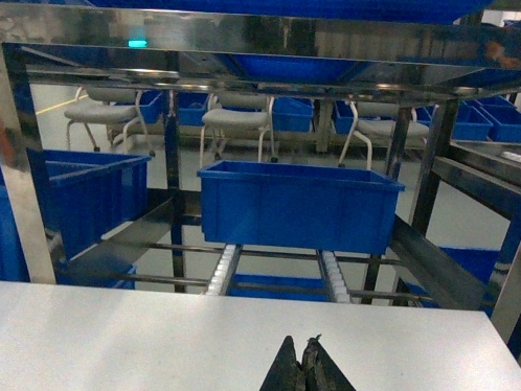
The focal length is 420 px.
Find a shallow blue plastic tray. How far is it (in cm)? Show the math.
Position in the image: (265, 204)
Edge pixels: (202, 199), (393, 213)
Apparent span = sqrt((393 - 202)^2 + (213 - 199)^2) = 192 px
True span ≈ 44.5 cm
Distance = focal length * true span / apparent span = 420 * 44.5 / 192 = 97.3 cm
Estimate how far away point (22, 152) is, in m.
0.506
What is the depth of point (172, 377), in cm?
45.4
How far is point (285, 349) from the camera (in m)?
0.099
